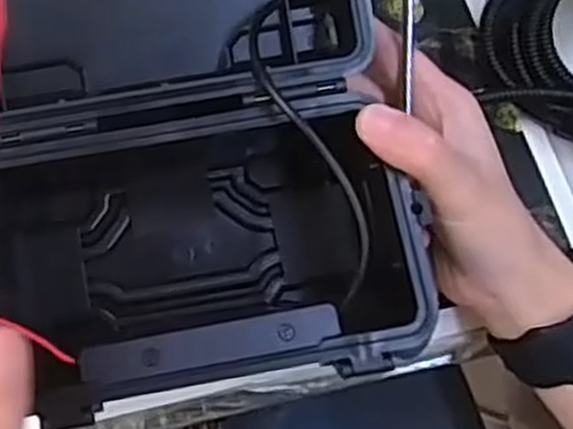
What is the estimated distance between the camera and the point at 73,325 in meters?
0.364

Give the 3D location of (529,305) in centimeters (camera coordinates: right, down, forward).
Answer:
(10.0, 3.6, 36.8)

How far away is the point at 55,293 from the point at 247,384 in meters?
0.101

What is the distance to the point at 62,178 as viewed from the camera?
36.7cm

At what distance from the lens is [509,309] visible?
371 millimetres

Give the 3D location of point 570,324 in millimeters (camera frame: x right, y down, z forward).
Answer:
(116, 43, 368)

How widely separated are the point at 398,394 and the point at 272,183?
0.248 metres

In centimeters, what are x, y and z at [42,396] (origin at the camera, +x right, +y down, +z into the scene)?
(-9.1, 6.8, 29.4)

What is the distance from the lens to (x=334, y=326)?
0.315m

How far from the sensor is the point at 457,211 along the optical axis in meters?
0.334

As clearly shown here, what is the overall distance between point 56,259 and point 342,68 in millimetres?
160

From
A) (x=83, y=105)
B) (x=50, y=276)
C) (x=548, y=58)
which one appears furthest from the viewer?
(x=548, y=58)

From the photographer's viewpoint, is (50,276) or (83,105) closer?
(83,105)

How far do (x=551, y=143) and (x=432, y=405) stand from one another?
0.227 m

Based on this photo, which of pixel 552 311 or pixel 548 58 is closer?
pixel 552 311

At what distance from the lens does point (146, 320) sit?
0.374 meters

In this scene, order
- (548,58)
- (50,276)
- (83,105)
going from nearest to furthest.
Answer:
1. (83,105)
2. (50,276)
3. (548,58)

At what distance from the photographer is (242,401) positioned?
0.391 meters

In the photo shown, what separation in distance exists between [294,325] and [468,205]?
85 millimetres

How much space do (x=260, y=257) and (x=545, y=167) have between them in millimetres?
157

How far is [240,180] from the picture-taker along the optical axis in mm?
388

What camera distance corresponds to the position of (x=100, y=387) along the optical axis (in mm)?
296
